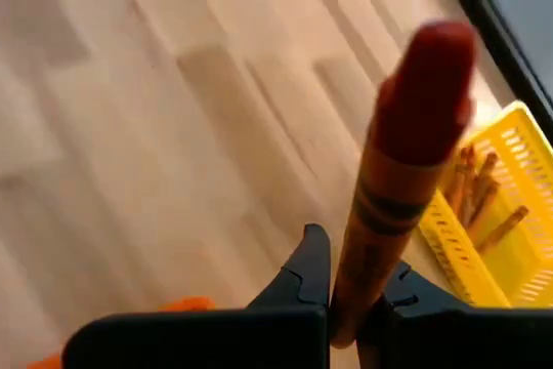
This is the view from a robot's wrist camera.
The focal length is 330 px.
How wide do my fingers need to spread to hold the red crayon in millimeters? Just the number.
10

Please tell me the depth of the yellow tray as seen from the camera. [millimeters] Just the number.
289

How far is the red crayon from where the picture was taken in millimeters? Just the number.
41

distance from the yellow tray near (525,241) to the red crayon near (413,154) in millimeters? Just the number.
308

